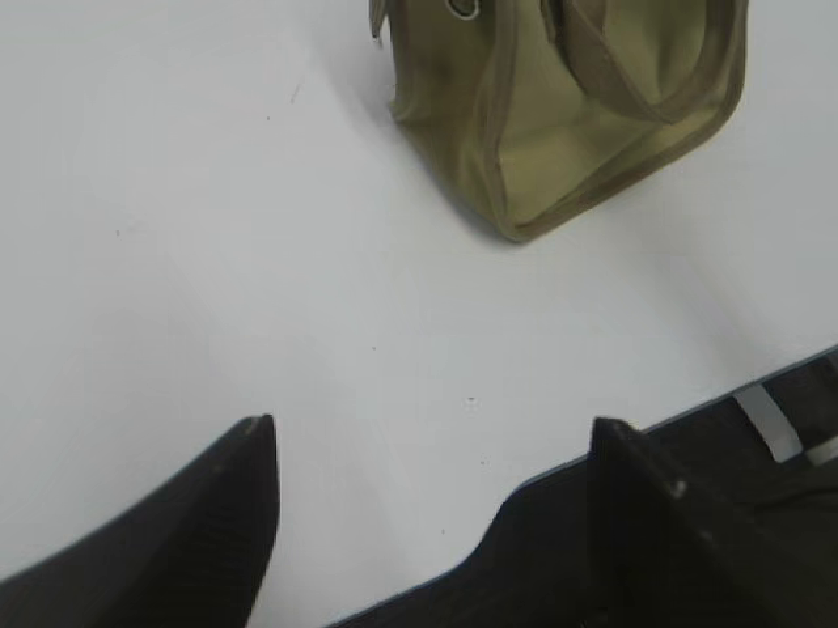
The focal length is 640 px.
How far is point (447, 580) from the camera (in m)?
0.309
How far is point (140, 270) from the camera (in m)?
0.390
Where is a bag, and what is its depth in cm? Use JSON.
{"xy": [540, 105], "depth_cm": 34.1}
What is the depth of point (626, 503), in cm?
9.9
